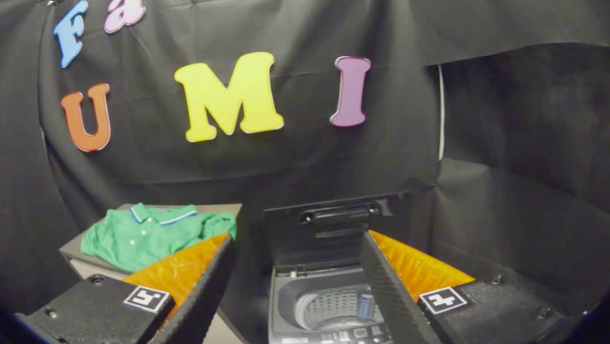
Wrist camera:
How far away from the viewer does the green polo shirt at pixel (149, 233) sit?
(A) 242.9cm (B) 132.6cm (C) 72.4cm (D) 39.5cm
D
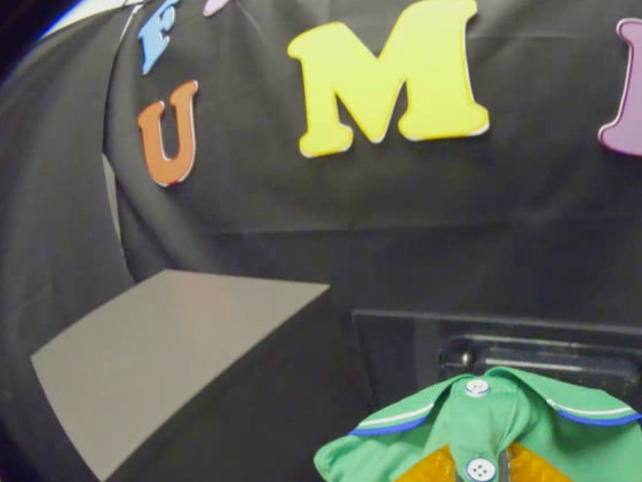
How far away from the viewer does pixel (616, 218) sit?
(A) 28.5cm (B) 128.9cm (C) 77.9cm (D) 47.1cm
D
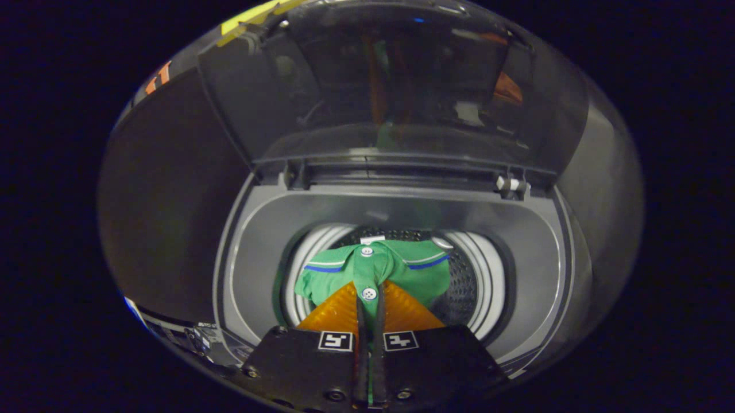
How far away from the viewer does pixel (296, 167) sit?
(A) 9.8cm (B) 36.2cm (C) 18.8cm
C
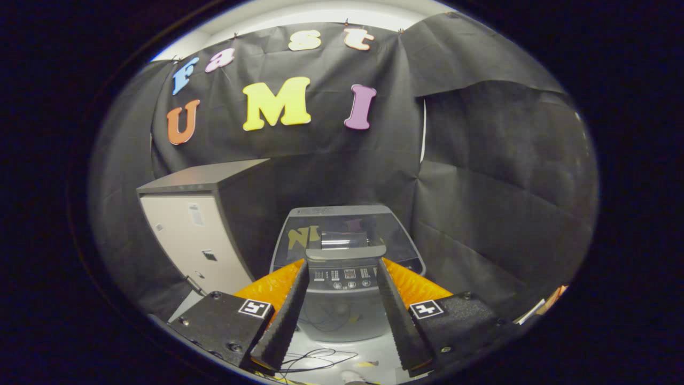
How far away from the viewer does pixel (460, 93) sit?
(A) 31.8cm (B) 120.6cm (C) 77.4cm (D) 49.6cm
D
